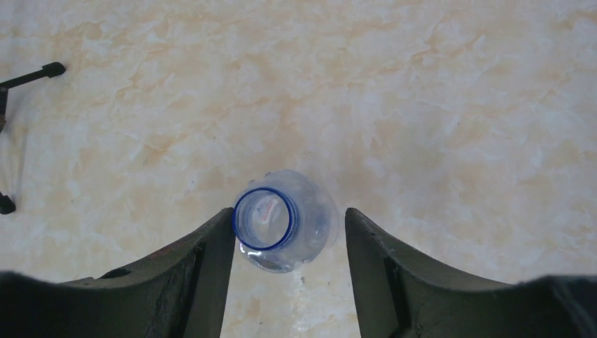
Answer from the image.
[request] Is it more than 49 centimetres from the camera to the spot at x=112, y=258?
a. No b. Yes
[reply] a
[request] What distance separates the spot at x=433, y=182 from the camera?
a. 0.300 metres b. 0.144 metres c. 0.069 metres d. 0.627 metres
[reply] a
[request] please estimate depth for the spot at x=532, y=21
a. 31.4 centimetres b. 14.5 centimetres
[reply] a
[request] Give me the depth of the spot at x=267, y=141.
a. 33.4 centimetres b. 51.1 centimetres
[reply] a
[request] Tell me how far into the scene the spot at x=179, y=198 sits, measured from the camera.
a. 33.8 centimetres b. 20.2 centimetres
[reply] a
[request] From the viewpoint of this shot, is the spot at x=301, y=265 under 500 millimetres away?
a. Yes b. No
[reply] a
